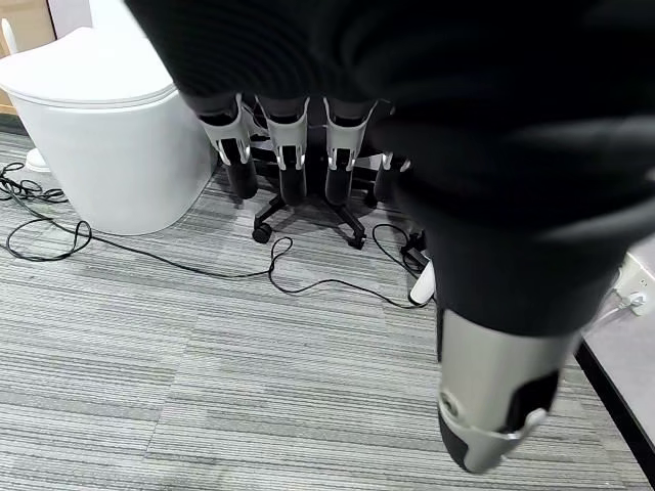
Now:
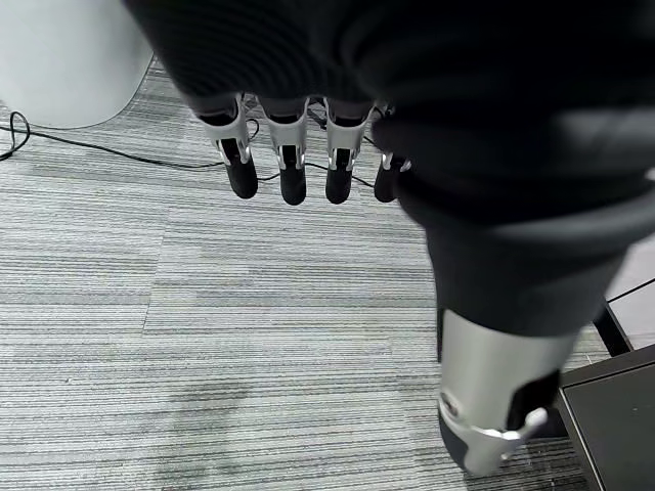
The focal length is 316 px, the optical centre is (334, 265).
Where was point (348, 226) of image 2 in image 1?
[371, 346]
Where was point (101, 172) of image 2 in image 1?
[144, 276]
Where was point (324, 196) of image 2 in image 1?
[349, 312]
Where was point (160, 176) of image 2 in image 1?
[196, 283]
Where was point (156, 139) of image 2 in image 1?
[199, 249]
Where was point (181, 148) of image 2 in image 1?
[220, 258]
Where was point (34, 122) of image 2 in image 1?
[97, 228]
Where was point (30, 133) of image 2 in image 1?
[91, 237]
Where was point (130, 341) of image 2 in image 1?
[130, 464]
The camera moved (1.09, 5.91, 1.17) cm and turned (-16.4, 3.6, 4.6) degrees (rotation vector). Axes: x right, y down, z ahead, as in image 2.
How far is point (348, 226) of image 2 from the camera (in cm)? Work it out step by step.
In image 1: (371, 346)
Lens distortion: small
Corrected for the turn = (371, 346) rotated by (16.4, -3.6, -4.6) degrees = (353, 251)
Shift in y = 251 - 226 = 25 px
Pixels from centre = 251 - 265 = -14 px
Depth = (focal length * move down - pixels from centre * move ahead) / shift = (316 * 5.91 - (-14) * 1.17) / 25 = (1867.56 - (-16.38)) / 25 = 1883.94 / 25 = 75.4 cm
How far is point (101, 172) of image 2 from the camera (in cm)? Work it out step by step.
In image 1: (144, 276)
Lens distortion: small
Corrected for the turn = (144, 276) rotated by (16.4, -3.6, -4.6) degrees = (108, 200)
Shift in y = 200 - 172 = 28 px
Pixels from centre = 200 - 265 = -65 px
Depth = (focal length * move down - pixels from centre * move ahead) / shift = (316 * 5.91 - (-65) * 1.17) / 28 = (1867.56 - (-76.05)) / 28 = 1943.61 / 28 = 69.4 cm
